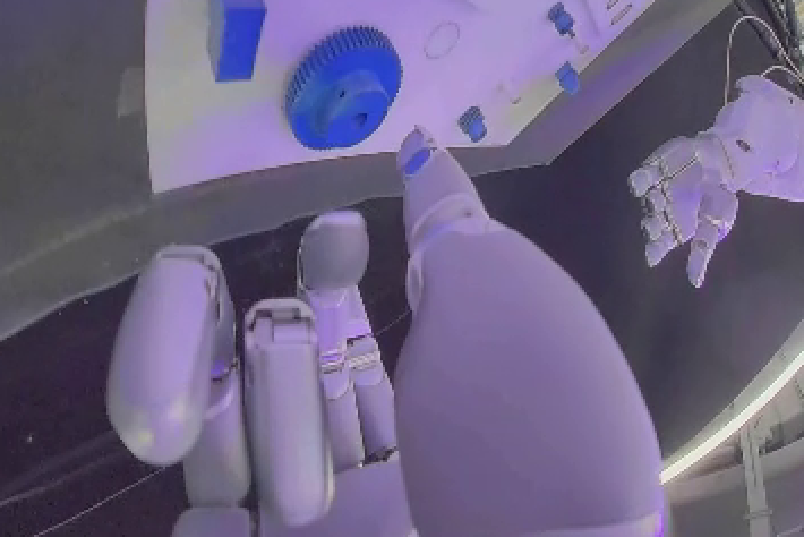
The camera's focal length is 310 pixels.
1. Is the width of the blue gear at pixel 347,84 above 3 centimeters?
Yes.
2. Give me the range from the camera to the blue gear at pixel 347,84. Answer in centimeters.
It's about 12.2 centimeters away.
